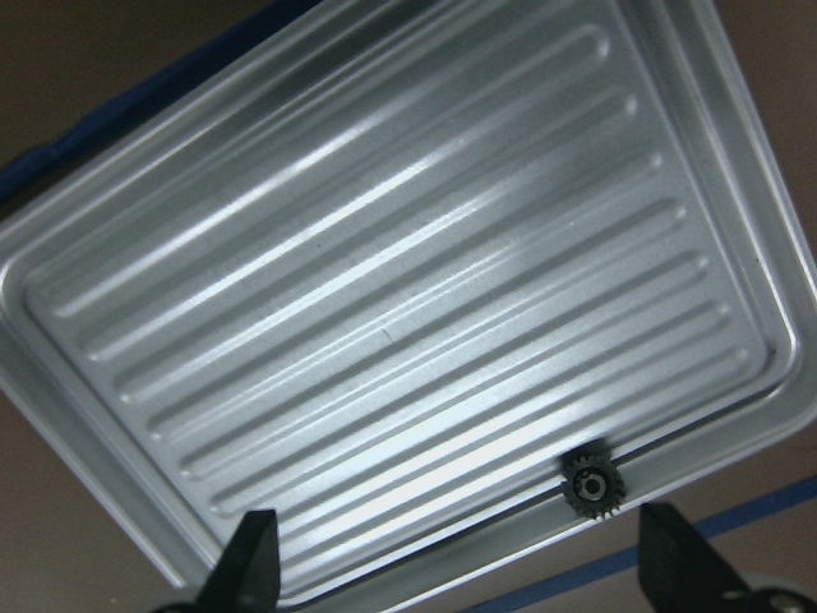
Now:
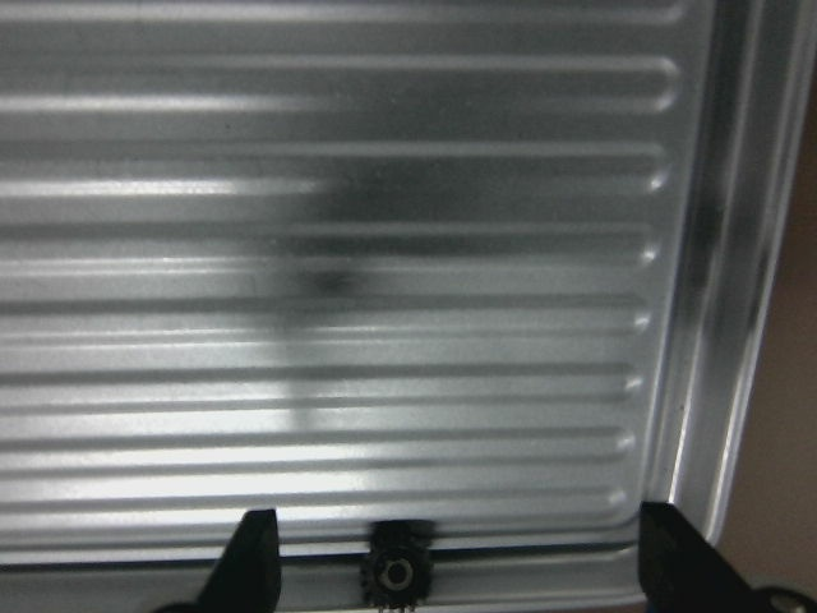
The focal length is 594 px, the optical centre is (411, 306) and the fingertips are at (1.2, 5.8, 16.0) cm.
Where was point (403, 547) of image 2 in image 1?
[587, 466]
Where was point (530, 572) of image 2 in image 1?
[701, 443]
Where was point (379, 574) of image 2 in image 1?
[579, 491]
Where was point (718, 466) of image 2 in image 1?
[809, 290]
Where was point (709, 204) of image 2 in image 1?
[683, 102]
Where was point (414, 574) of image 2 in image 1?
[605, 481]
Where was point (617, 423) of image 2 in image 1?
[706, 298]
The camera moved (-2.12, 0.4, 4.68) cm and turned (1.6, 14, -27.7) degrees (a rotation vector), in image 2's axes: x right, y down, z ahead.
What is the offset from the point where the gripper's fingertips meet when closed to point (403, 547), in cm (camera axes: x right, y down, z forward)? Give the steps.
Match in image 1: (587, 466)
Lens distortion: small
Corrected for the turn = (587, 466) rotated by (-1.6, -14, 27.7) degrees = (348, 508)
Shift in x = 348 - 403 = -55 px
Pixels from centre = 348 - 411 = -63 px
Depth = (focal length * move right - pixels from centre * move ahead) / shift = (594 * (-2.12) - (-63) * 4.68) / (-55) = (-1259.28 - (-294.84)) / (-55) = -964.44 / (-55) = 17.5 cm
Right of the camera = (x - centre x) * depth / focal length = (403 - 411) * 17.5 / 594 = -0.2 cm
Down from the camera = (y - centre y) * depth / focal length = (547 - 306) * 17.5 / 594 = 7.1 cm
Offset = (right, down, depth) - fingertips = (-0.2, 7.1, 17.5) - (1.2, 5.8, 16.0) = (-1.4, 1.3, 1.5) cm
Would closing now pinch that exact spot? maybe
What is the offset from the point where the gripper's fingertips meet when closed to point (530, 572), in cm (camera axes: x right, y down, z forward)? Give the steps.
Match in image 1: (701, 443)
Lens distortion: small
Corrected for the turn = (701, 443) rotated by (-1.6, -14, 27.7) degrees = (452, 530)
Shift in x = 452 - 530 = -78 px
Pixels from centre = 452 - 411 = 41 px
Depth = (focal length * move right - pixels from centre * move ahead) / shift = (594 * (-2.12) - 41 * 4.68) / (-78) = (-1259.28 - 191.88) / (-78) = -1451.16 / (-78) = 18.6 cm
Right of the camera = (x - centre x) * depth / focal length = (530 - 411) * 18.6 / 594 = 3.7 cm
Down from the camera = (y - centre y) * depth / focal length = (572 - 306) * 18.6 / 594 = 8.3 cm
Offset = (right, down, depth) - fingertips = (3.7, 8.3, 18.6) - (1.2, 5.8, 16.0) = (2.5, 2.5, 2.6) cm
Would closing now pinch that exact spot? no
